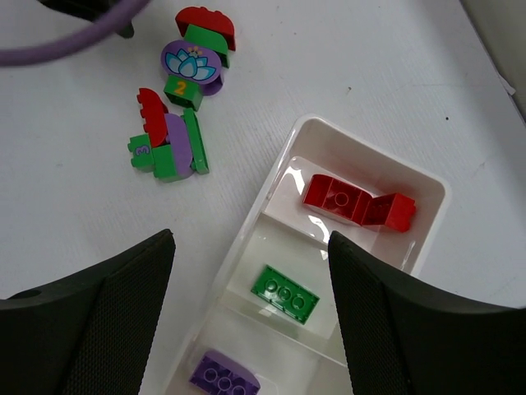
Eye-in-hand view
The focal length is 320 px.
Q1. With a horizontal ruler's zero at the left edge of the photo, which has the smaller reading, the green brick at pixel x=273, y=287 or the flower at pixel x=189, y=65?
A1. the flower

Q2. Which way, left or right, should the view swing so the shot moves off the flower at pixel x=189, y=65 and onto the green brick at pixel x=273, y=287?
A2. right

